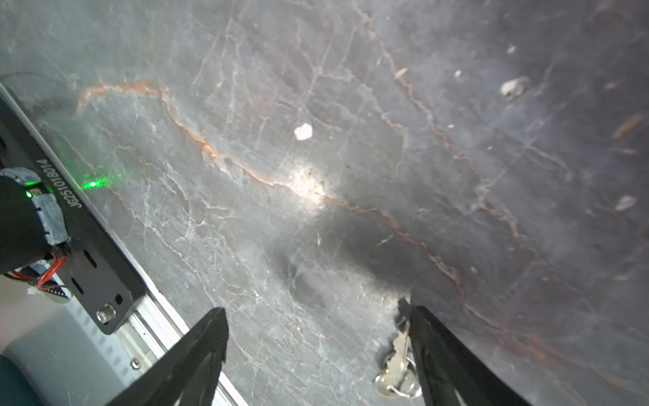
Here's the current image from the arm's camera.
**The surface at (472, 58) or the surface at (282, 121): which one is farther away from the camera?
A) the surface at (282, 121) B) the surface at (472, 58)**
A

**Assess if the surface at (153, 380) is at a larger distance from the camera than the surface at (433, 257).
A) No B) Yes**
A

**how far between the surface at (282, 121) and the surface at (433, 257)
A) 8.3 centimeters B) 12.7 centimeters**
A

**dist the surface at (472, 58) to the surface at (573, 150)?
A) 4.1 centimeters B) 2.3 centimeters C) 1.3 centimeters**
A

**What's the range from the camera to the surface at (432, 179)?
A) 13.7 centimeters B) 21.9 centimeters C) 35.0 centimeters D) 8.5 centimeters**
D

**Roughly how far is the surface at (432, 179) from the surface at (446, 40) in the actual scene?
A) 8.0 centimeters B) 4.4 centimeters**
B

